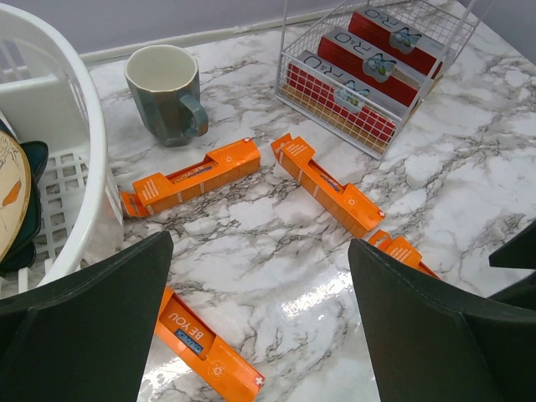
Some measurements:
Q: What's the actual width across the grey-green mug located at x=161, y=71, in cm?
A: Just about 7.8cm.
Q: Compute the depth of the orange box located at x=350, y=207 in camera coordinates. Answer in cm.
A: 40.1cm, roughly.
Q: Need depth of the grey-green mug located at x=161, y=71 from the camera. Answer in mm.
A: The grey-green mug located at x=161, y=71 sits about 400mm away.
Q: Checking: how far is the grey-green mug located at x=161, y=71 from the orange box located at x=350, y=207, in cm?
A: Roughly 28.5cm in a straight line.
